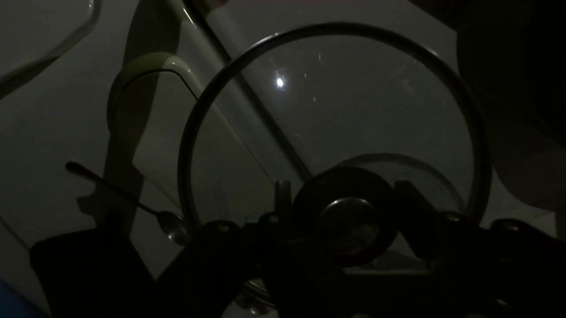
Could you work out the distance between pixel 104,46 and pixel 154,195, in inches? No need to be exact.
7 in
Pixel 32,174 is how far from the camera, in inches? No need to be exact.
16 in
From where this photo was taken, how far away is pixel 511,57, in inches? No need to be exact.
9 in
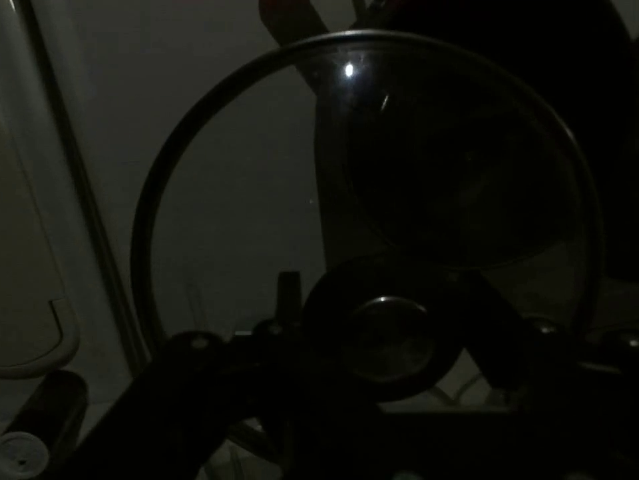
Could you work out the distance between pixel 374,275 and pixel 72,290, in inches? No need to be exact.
14 in
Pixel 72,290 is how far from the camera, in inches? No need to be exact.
16 in
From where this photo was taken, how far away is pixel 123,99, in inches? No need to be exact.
14 in
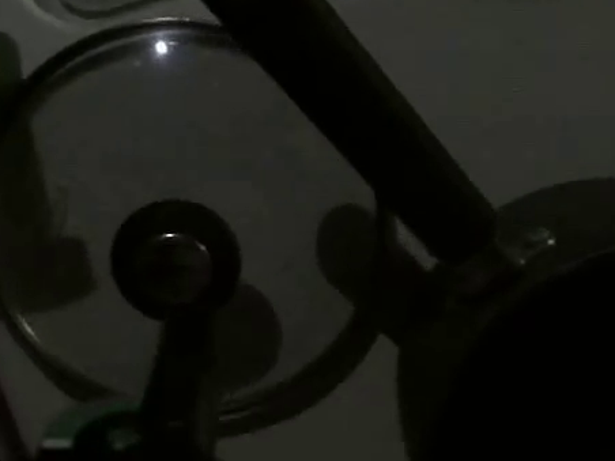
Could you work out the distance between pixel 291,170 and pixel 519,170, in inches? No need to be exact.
4 in
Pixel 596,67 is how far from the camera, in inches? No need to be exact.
18 in
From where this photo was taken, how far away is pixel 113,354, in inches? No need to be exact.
19 in
